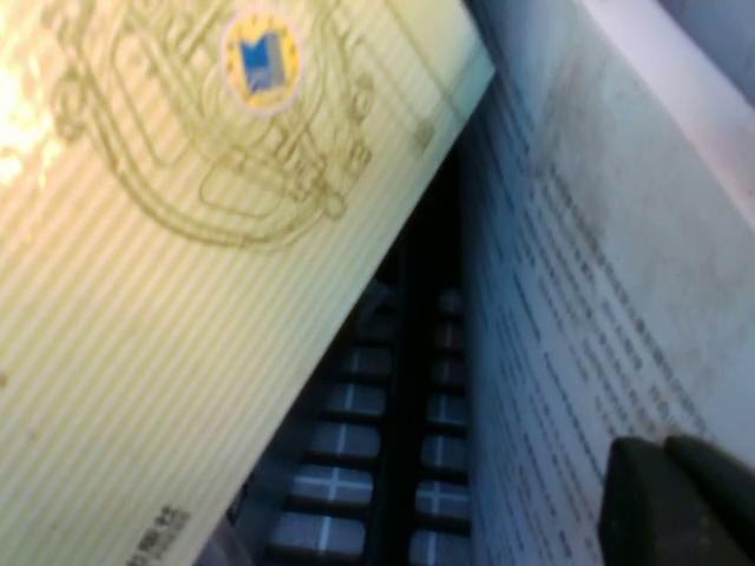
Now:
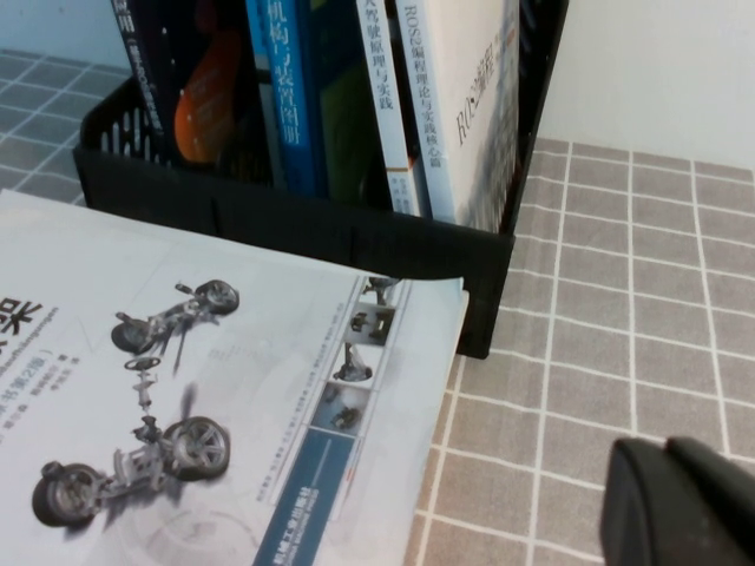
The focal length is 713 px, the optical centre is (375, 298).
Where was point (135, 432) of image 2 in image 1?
out of view
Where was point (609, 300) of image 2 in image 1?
out of view
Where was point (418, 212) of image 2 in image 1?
out of view
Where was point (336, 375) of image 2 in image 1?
out of view
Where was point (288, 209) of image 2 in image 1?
out of view
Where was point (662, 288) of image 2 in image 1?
out of view
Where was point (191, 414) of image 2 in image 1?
out of view
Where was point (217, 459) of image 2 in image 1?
out of view
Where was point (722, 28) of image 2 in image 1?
out of view
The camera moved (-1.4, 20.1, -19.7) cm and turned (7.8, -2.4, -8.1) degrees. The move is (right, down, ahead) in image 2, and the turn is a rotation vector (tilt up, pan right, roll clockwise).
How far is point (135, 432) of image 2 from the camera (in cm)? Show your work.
Match in image 1: out of view, so can't triangulate
Depth ≈ 30.4 cm
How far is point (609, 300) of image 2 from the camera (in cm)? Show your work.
Match in image 1: out of view, so can't triangulate
Depth ≈ 46.2 cm
